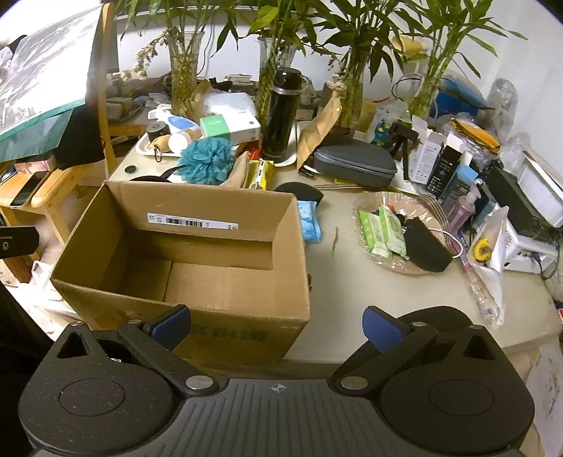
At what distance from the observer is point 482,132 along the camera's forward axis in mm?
645

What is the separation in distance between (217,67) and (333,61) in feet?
2.558

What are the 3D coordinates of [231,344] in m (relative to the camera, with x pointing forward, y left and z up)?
(0.263, 0.049, -0.106)

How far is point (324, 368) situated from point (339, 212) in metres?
0.334

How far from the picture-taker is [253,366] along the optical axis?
323 mm

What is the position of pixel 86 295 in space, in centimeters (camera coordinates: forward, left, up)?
(20.4, 18.6, -5.0)

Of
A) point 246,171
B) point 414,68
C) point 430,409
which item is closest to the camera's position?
point 430,409

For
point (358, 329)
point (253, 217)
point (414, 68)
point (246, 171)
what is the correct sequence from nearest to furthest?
point (253, 217) < point (358, 329) < point (246, 171) < point (414, 68)

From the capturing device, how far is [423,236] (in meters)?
0.483

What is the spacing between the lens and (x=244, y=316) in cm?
21.3

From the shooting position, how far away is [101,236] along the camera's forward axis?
11.44 inches

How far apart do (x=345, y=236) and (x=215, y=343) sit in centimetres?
35.4

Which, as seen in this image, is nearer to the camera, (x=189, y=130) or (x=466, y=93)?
(x=189, y=130)

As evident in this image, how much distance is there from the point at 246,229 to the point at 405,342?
0.974 ft

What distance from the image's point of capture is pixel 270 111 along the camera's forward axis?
21.69 inches

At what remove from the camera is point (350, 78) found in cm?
61.2

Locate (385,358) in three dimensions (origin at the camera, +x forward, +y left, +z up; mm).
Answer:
(67, -31, -33)

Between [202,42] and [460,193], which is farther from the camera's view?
[202,42]

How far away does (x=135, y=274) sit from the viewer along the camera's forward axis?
38.5 centimetres

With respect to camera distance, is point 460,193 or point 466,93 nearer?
point 460,193

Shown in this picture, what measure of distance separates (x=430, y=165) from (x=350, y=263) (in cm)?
41.4

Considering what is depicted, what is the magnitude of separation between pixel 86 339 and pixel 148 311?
167 millimetres

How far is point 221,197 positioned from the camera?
0.319 m
